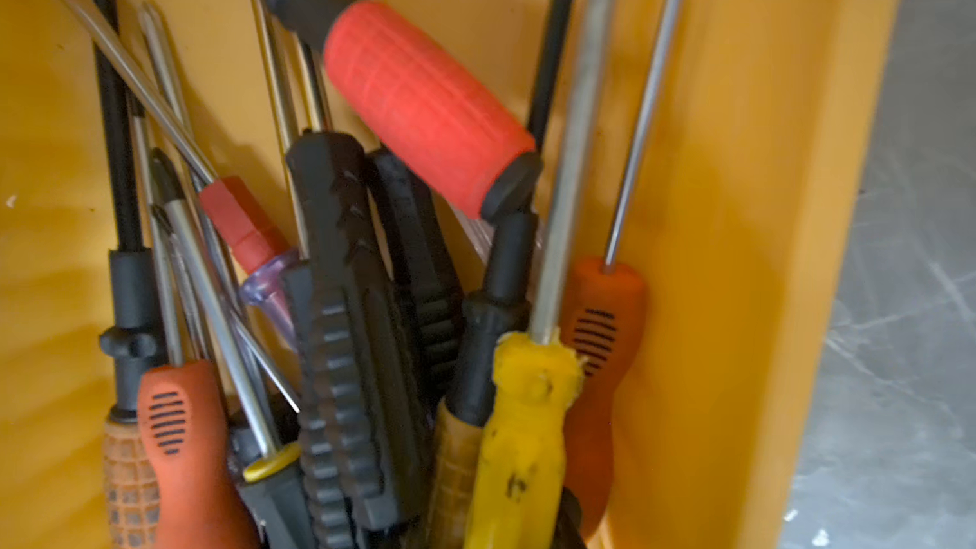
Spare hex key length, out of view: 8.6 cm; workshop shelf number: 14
Q1. Move the jaws to point at the red-handled screwdriver @ (425, 101): how far each way in centimeters? Answer in a sentence.
A1. Lining the jaws up with the red-handled screwdriver @ (425, 101) requires a translation of 0.9 cm to the left and 8.1 cm up.

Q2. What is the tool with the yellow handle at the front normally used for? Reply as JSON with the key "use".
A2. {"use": "turning screws"}

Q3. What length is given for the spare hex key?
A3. The spare hex key is given as 8.6 cm long.

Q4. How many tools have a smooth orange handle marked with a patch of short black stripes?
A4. Two of them

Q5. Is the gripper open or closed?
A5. The gripper can't be made out in this photo, so there's no telling if it is open or closed.

Q6. How far is the red-handled screwdriver @ (425, 101) from me, looking through this camera in centimeters? Answer in a sentence.
A6. Measured from the camera, the red-handled screwdriver @ (425, 101) is 7.8 cm away.

